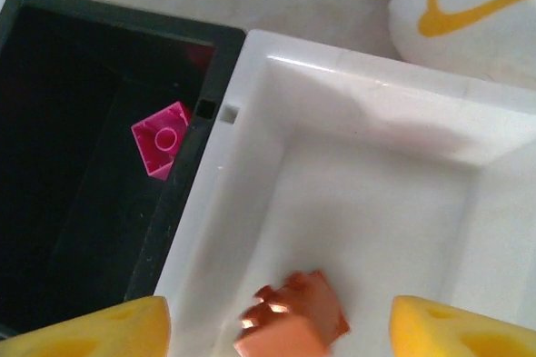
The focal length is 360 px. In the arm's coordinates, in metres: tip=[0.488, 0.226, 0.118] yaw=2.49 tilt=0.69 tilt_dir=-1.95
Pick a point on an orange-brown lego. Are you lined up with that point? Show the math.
Orange-brown lego: pixel (291, 329)
Spot straight below the gripper: (309, 292)
Gap right in the picture ~ -0.004 m
Gap up in the picture ~ -0.011 m
Picture right, in the arm's axes = (cos(yaw), sin(yaw)) = (cos(2.49), sin(2.49)) = (-0.795, 0.606)
Picture up, in the arm's axes = (-sin(yaw), cos(yaw)) = (-0.606, -0.795)
Move = gap right * picture right + gap up * picture up = -0.004 * (-0.795, 0.606) + (-0.011) * (-0.606, -0.795) = (0.010, 0.006) m
Target = tip + move = (0.488, 0.226) + (0.010, 0.006) = (0.498, 0.232) m
Length of the move = sqrt(0.010**2 + 0.006**2) = 0.012 m
Lined up (within 0.02 m)? 0.012 < 0.02, so yes
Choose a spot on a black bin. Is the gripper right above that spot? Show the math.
Black bin: pixel (83, 225)
Spot straight below the gripper: (309, 292)
Gap right in the picture ~ -0.146 m
Gap up in the picture ~ 0.035 m
Picture right, in the arm's axes = (cos(yaw), sin(yaw)) = (cos(2.49), sin(2.49)) = (-0.795, 0.606)
Picture up, in the arm's axes = (-sin(yaw), cos(yaw)) = (-0.606, -0.795)
Move = gap right * picture right + gap up * picture up = -0.146 * (-0.795, 0.606) + 0.035 * (-0.606, -0.795) = (0.095, -0.116) m
Target = tip + move = (0.488, 0.226) + (0.095, -0.116) = (0.583, 0.110) m
Length of the move = sqrt(0.095**2 + (-0.116)**2) = 0.150 m
Lined up (within 0.02 m)? 0.150 >= 0.02, so no
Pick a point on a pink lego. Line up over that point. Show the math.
Pink lego: pixel (160, 133)
Spot straight below the gripper: (309, 292)
Gap right in the picture ~ -0.083 m
Gap up in the picture ~ 0.083 m
Picture right, in the arm's axes = (cos(yaw), sin(yaw)) = (cos(2.49), sin(2.49)) = (-0.795, 0.606)
Picture up, in the arm's axes = (-sin(yaw), cos(yaw)) = (-0.606, -0.795)
Move = gap right * picture right + gap up * picture up = -0.083 * (-0.795, 0.606) + 0.083 * (-0.606, -0.795) = (0.016, -0.116) m
Target = tip + move = (0.488, 0.226) + (0.016, -0.116) = (0.504, 0.110) m
Length of the move = sqrt(0.016**2 + (-0.116)**2) = 0.117 m
Lined up before moving (within 0.02 m)? 0.117 >= 0.02, so no
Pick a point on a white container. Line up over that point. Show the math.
White container: pixel (396, 177)
Spot straight below the gripper: (309, 292)
Gap right in the picture ~ 0.043 m
Gap up in the picture ~ 0.056 m
Picture right, in the arm's axes = (cos(yaw), sin(yaw)) = (cos(2.49), sin(2.49)) = (-0.795, 0.606)
Picture up, in the arm's axes = (-sin(yaw), cos(yaw)) = (-0.606, -0.795)
Move = gap right * picture right + gap up * picture up = 0.043 * (-0.795, 0.606) + 0.056 * (-0.606, -0.795) = (-0.068, -0.018) m
Target = tip + move = (0.488, 0.226) + (-0.068, -0.018) = (0.420, 0.208) m
Length of the move = sqrt((-0.068)**2 + (-0.018)**2) = 0.070 m
Lined up before moving (within 0.02 m)? 0.070 >= 0.02, so no
